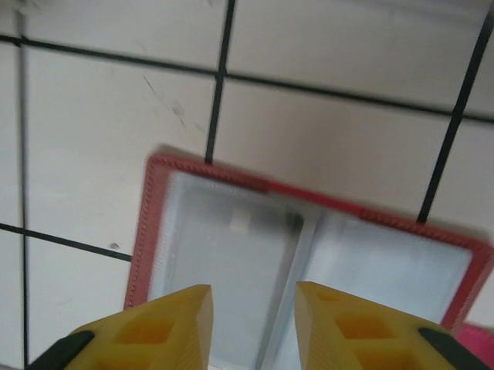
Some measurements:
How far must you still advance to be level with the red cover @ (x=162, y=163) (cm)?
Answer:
6.8 centimeters
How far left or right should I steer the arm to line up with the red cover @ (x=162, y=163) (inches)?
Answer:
left 1.7 inches
